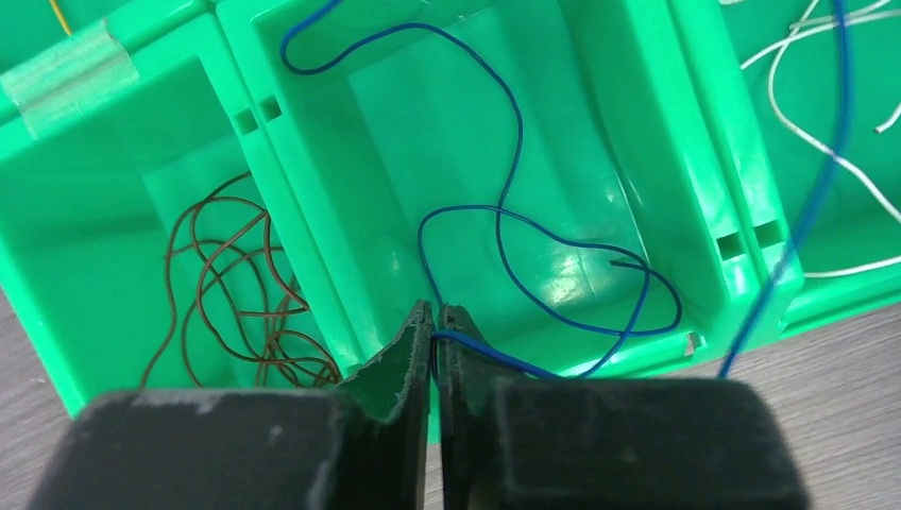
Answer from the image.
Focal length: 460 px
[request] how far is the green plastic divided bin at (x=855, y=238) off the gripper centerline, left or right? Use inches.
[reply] The side offset from the fingertips to the green plastic divided bin at (x=855, y=238) works out to 6 inches right.
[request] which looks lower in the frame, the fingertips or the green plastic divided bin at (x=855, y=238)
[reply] In the frame, the fingertips appear lower than the green plastic divided bin at (x=855, y=238).
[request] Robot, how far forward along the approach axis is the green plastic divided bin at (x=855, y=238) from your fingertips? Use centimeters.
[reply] Moving straight along its axis, the tool tip reaches the level of the green plastic divided bin at (x=855, y=238) after 4 centimeters.
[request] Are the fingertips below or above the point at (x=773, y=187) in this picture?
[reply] The fingertips appear below the point at (x=773, y=187) in the picture.
